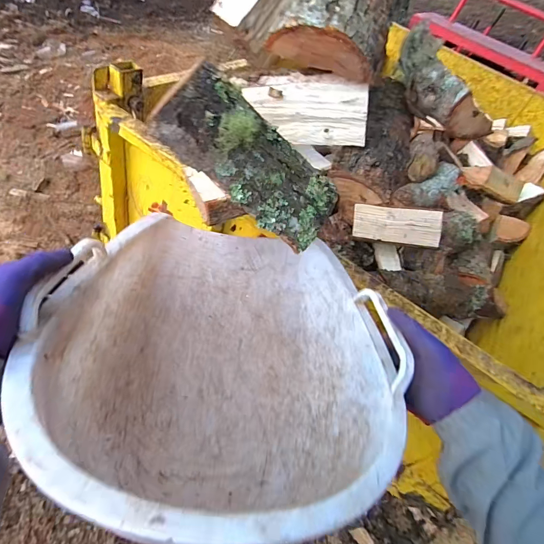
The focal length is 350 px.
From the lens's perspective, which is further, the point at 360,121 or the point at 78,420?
the point at 360,121

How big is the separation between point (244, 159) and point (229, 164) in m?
0.017

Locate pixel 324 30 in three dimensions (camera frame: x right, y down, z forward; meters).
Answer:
(0.061, -0.278, 0.379)

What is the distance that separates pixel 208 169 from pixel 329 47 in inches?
8.63

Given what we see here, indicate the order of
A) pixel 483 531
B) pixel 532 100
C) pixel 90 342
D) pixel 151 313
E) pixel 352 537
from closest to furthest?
pixel 483 531 → pixel 90 342 → pixel 151 313 → pixel 352 537 → pixel 532 100

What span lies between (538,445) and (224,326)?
0.401m

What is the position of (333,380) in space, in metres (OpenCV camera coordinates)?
(0.088, 0.148, 0.500)

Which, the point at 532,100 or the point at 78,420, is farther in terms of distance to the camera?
the point at 532,100

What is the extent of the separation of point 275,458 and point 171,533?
0.220 meters

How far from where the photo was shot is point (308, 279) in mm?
589

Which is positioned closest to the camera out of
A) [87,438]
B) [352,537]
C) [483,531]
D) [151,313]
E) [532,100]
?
[483,531]

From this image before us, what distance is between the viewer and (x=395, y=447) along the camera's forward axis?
0.346 metres

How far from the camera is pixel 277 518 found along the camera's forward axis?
280 mm

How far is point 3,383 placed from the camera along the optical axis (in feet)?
1.014

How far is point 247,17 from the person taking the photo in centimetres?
50.0

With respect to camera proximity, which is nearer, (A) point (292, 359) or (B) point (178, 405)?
(B) point (178, 405)

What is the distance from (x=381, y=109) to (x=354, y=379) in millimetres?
431

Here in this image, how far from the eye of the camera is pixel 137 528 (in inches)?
10.22

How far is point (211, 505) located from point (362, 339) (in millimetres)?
260

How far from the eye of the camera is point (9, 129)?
86.76 inches

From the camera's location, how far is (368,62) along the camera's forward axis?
0.403 m

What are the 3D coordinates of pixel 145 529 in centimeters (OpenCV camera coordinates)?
(-8.6, 17.5, 26.0)

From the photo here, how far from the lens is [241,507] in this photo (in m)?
0.426
